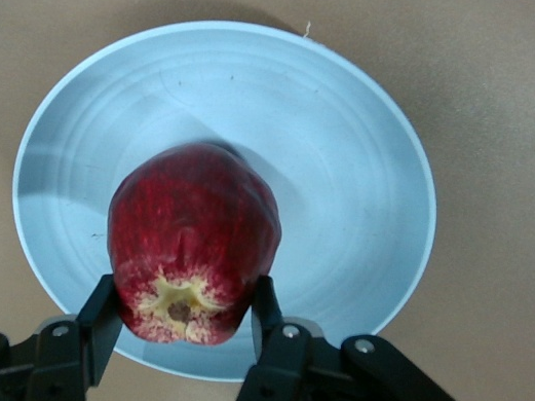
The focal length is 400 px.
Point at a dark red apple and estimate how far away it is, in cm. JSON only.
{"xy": [194, 224], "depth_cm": 13.1}
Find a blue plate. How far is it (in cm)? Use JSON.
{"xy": [338, 154], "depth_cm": 18.6}
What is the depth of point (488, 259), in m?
0.215
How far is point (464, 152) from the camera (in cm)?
19.0
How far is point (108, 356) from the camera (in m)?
0.137
